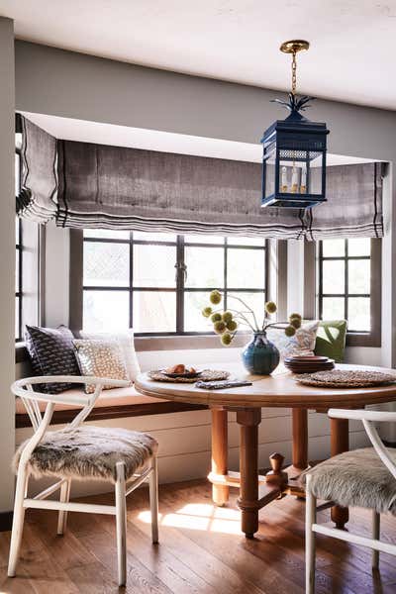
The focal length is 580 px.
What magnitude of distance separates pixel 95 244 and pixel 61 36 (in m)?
1.48

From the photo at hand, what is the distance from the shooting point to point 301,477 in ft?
8.06

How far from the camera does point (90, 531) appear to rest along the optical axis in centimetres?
293

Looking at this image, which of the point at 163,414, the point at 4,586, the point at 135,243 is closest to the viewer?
the point at 4,586

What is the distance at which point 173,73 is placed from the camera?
12.3 feet

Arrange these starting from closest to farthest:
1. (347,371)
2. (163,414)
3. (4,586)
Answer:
(4,586) < (347,371) < (163,414)

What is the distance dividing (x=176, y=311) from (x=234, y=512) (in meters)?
1.75

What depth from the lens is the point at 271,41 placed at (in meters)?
3.27

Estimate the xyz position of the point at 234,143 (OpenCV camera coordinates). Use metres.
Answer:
(0.25, -1.06, 4.00)

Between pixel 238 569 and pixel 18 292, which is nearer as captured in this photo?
pixel 238 569

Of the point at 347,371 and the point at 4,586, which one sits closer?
the point at 4,586

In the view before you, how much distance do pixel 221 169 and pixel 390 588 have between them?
3.14 metres

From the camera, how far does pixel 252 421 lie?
2844 mm

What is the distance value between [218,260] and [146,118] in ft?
4.67

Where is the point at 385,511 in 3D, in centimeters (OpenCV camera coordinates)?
(64, 73, 198)

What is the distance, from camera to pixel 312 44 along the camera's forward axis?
3.30 m

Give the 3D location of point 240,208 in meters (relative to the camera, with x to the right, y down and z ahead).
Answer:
(0.33, -0.70, 4.61)

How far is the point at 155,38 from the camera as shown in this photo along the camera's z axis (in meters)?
3.25

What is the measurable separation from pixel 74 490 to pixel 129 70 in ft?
8.45

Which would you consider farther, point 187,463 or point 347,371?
point 187,463

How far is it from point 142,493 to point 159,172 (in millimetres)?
2259

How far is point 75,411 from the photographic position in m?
3.41

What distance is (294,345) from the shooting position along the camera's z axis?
4.34 m
